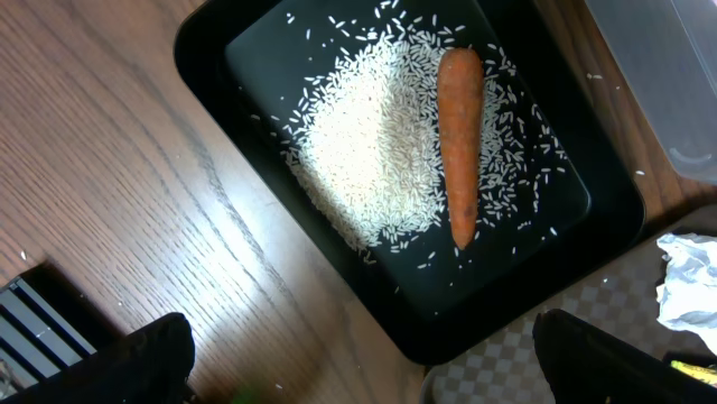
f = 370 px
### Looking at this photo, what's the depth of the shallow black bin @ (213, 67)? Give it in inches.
9.2 in

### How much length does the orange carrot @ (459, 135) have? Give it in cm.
13.5 cm

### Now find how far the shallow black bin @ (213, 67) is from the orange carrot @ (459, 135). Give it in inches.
6.5 in

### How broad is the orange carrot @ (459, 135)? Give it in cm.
2.4 cm

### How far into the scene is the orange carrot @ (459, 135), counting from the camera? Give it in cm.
22.8 cm

